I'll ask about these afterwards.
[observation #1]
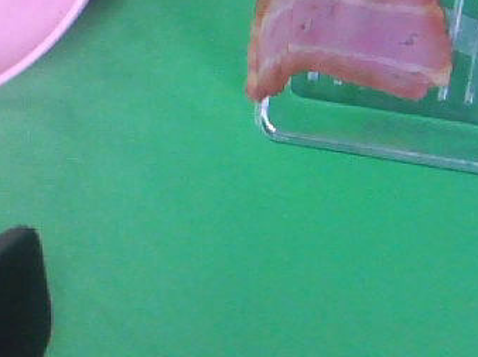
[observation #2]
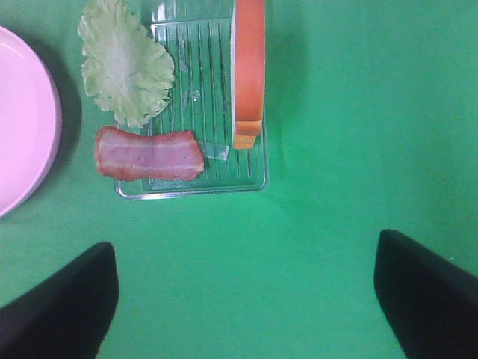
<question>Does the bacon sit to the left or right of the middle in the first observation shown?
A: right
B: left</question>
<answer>A</answer>
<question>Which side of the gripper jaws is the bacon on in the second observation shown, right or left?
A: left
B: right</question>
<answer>A</answer>
